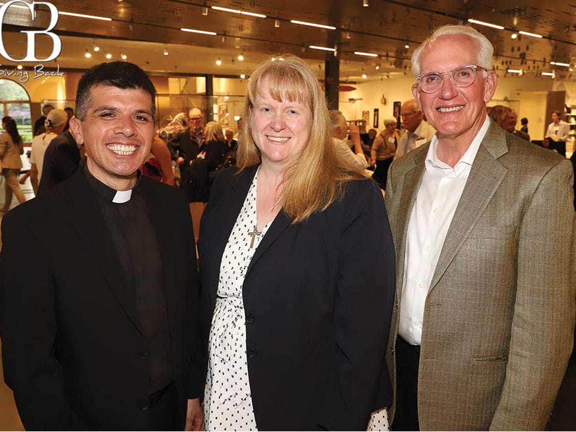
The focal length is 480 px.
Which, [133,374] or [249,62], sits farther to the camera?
[249,62]

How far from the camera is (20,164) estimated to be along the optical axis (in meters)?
5.80

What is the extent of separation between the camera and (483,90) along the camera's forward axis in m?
1.77

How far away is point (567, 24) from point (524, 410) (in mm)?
10441

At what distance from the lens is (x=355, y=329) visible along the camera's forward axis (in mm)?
1603

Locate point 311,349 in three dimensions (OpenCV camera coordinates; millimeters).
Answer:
(79, 455, 1643)

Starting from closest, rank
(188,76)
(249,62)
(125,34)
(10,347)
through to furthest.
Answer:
(10,347) < (125,34) < (188,76) < (249,62)

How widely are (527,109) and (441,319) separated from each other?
18463 mm

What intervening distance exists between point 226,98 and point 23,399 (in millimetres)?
7523

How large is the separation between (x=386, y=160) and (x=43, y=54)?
639 cm

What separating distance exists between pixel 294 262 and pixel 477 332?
670mm

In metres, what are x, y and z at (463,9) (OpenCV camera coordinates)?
(3.00, -3.53, 8.26)

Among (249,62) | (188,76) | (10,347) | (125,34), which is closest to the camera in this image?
(10,347)

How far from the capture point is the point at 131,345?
1.59 m

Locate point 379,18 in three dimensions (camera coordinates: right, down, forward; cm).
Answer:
(161, -348, 852)

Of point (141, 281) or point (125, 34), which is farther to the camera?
point (125, 34)

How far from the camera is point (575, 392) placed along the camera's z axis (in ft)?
11.5

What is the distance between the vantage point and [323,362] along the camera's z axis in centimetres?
167

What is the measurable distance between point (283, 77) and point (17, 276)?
3.42ft

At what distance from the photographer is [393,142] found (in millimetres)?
9446

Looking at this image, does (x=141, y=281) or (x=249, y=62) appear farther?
(x=249, y=62)

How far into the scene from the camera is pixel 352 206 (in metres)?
1.60

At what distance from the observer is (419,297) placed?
1.76 metres
